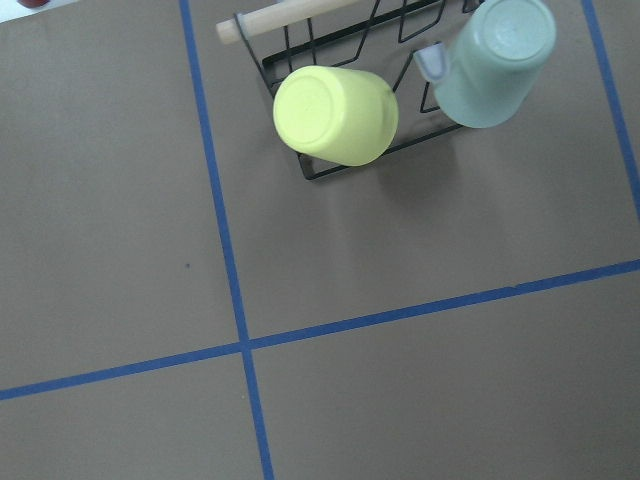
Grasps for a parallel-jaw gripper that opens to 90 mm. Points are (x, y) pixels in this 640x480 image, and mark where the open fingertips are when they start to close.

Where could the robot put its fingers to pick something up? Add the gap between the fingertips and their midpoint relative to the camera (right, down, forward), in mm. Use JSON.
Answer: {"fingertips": [[323, 59], [353, 167]], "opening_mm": 82, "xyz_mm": [13, -93, 332]}

